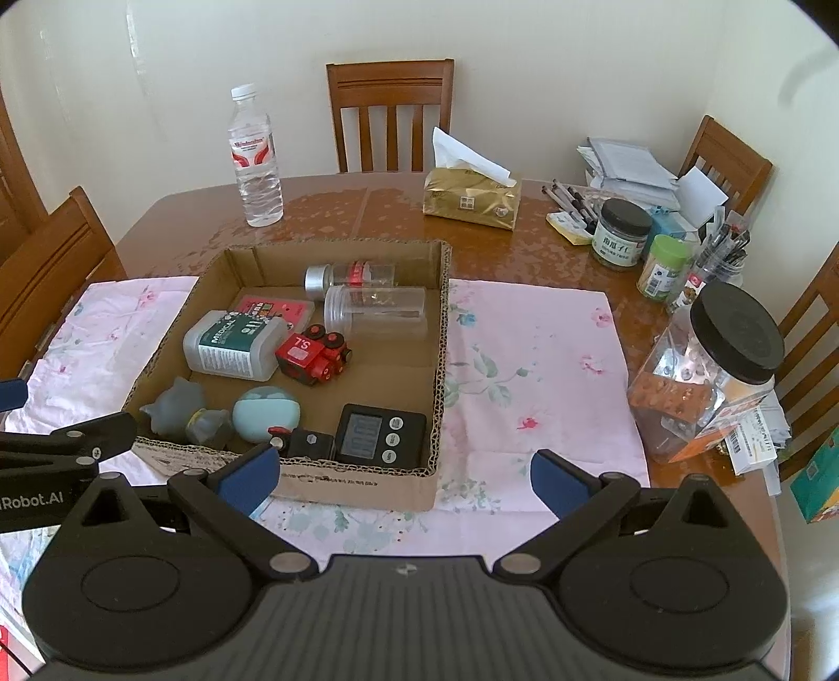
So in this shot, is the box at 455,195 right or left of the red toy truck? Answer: Right.
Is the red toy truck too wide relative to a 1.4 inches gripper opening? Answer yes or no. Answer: Yes.
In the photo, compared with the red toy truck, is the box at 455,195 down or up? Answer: Up.
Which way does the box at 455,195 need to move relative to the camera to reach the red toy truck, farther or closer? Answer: Closer.
